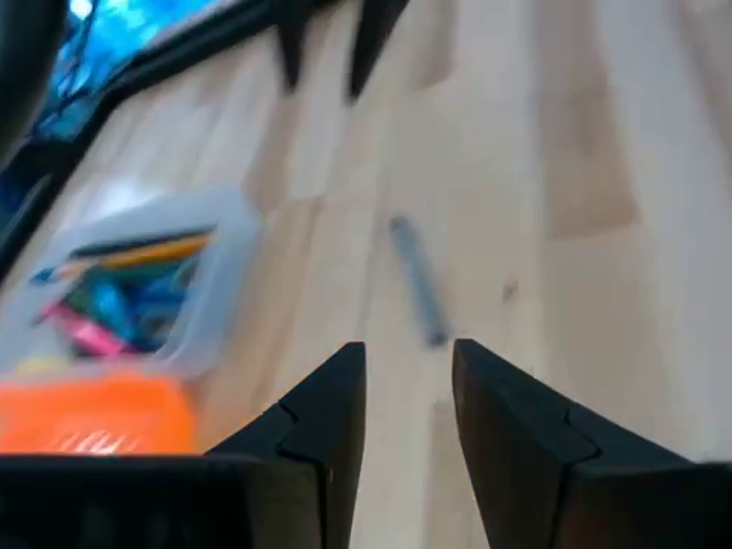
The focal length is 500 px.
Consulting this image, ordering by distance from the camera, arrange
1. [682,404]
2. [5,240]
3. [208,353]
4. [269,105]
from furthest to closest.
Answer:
1. [5,240]
2. [269,105]
3. [208,353]
4. [682,404]

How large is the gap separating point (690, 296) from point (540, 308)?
55 millimetres

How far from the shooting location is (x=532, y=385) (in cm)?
8.1

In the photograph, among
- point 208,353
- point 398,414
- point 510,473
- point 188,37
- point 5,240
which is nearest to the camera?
point 510,473

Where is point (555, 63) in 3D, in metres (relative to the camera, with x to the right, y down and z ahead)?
(0.113, -0.126, 0.295)

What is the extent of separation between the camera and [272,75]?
1.582ft

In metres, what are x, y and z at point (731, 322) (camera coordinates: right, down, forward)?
(0.129, 0.017, 0.173)

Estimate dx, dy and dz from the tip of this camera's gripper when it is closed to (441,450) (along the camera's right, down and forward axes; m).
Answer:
(0.020, 0.050, 0.088)

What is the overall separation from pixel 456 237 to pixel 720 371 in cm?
12.7

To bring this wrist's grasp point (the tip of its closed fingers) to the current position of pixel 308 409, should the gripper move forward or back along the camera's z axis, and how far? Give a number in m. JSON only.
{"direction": "back", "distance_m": 0.037}

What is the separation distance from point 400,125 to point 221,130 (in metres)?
0.209

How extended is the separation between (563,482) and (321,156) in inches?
12.80

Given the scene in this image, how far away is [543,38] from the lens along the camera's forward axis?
12.31 inches

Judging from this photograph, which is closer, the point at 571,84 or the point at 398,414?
the point at 398,414

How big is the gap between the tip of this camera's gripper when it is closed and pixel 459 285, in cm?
13.4

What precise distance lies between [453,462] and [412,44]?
0.319m

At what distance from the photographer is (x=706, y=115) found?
0.737 feet

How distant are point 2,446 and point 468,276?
1.082 feet

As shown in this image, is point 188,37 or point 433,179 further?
point 188,37

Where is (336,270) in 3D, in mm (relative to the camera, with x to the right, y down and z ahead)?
(-17, -2, 284)

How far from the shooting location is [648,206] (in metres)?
0.213

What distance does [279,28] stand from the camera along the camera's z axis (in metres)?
0.189

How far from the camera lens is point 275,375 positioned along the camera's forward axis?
261 mm

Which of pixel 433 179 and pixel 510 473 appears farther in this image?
pixel 433 179

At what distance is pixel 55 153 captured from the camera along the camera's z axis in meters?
0.609

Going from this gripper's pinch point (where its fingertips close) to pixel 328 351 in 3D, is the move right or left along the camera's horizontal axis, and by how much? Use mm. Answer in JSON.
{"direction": "left", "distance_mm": 29}

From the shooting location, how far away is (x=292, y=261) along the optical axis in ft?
1.009
